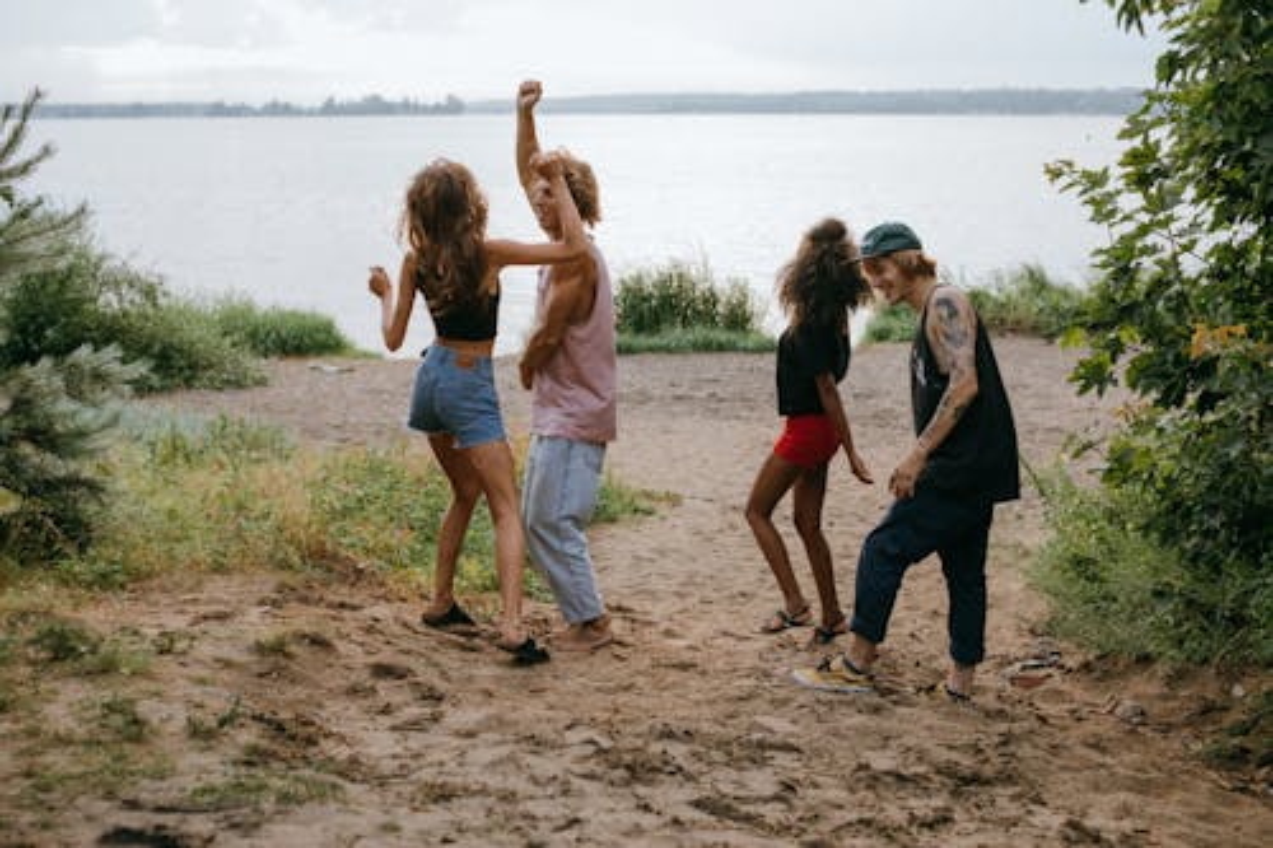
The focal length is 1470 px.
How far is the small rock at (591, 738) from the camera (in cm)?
487.1
